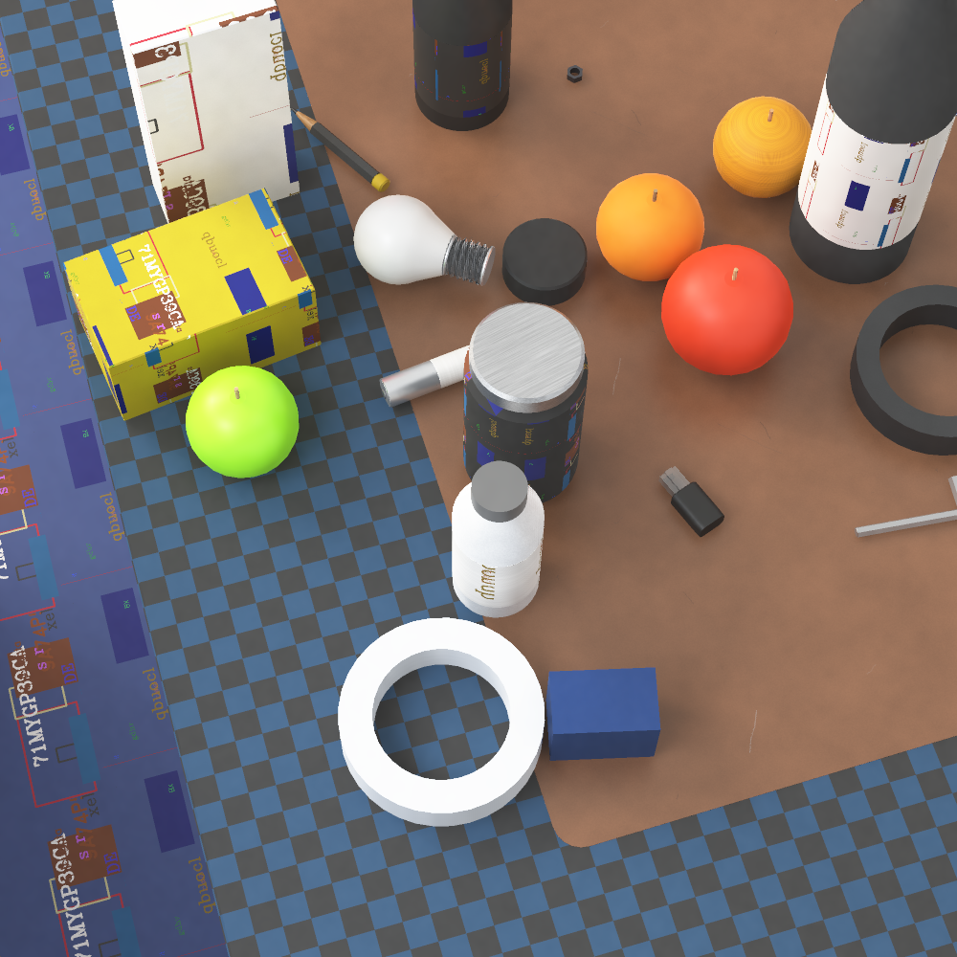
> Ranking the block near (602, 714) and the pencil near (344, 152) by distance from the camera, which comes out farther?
the pencil
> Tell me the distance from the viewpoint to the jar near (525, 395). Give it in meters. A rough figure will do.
1.2 metres
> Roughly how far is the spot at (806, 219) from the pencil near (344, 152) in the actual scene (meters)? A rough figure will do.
0.3 metres
